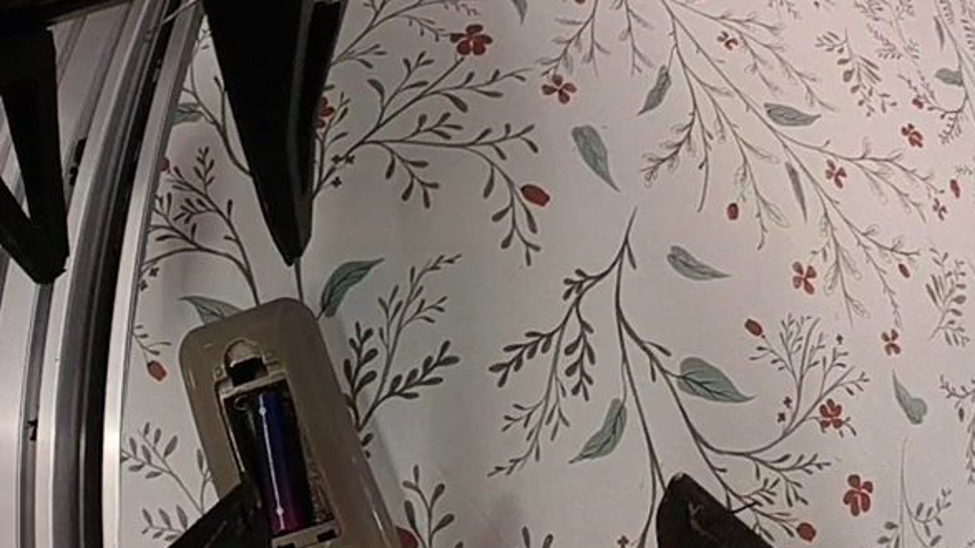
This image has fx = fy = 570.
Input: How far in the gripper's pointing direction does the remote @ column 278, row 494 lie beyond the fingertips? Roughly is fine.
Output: It's 4 cm.
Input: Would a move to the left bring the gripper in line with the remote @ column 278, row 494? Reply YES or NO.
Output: YES
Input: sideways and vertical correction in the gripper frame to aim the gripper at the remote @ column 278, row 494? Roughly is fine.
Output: Go 5 cm to the left and 5 cm down.
